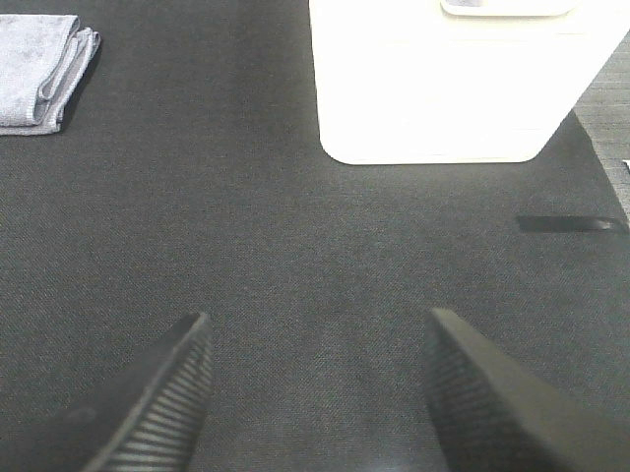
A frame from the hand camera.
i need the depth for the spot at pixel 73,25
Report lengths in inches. 21.2
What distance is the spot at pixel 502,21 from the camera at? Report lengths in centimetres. 32.7
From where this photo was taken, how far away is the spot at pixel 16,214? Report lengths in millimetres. 410
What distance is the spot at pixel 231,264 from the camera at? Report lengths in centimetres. 39.4
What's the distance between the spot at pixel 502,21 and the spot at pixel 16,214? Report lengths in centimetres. 39.9
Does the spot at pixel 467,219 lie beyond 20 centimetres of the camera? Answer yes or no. Yes
